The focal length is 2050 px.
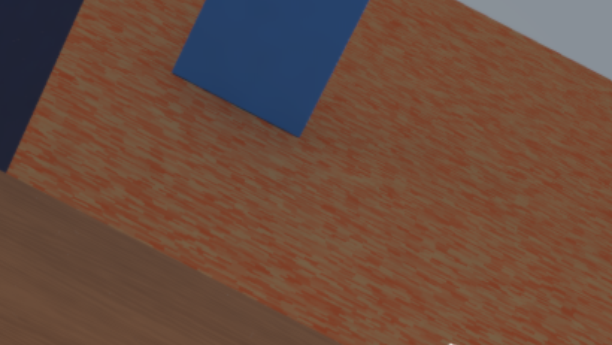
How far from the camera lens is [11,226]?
1.597 meters

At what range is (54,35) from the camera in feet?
8.115

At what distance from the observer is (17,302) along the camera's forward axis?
4.902 feet

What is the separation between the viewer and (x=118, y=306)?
155.9cm
